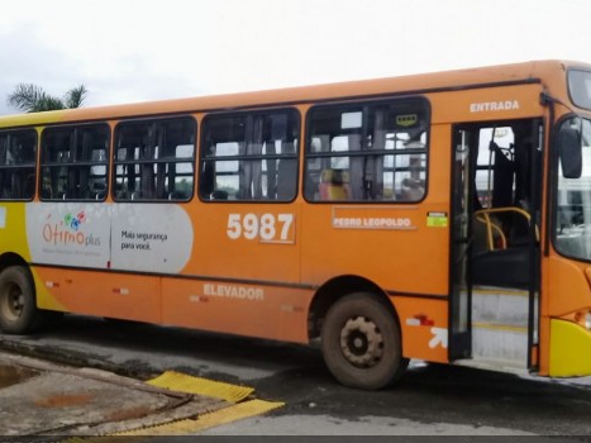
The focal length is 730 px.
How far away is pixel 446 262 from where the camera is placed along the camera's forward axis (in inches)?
271

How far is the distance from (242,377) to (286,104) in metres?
3.05

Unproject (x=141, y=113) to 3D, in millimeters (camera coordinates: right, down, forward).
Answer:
(-1971, -1382, 9343)

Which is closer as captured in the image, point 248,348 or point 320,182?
point 320,182

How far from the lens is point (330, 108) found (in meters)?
7.73

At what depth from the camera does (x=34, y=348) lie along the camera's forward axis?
31.5ft

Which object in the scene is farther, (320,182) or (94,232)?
(94,232)

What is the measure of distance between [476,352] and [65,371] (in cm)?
444

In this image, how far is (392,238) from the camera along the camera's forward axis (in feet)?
23.7

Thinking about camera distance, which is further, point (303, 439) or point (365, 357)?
point (365, 357)

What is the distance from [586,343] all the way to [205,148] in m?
4.70

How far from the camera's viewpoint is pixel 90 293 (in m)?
9.85

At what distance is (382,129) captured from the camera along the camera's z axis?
738 centimetres

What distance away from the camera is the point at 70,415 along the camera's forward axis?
20.9 ft

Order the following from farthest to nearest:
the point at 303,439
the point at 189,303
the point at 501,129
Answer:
the point at 189,303
the point at 501,129
the point at 303,439

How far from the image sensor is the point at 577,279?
6.26 meters

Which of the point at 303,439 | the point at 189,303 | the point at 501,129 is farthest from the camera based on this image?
the point at 189,303

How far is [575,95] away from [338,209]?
250 cm

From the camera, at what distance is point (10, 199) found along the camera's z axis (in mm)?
10812

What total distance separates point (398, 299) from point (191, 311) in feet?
9.14

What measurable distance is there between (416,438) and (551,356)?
4.68 feet

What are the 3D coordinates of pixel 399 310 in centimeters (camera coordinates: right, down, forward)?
(101, 87, 716)

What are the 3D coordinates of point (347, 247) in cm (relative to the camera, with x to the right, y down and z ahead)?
(53, 27, 754)
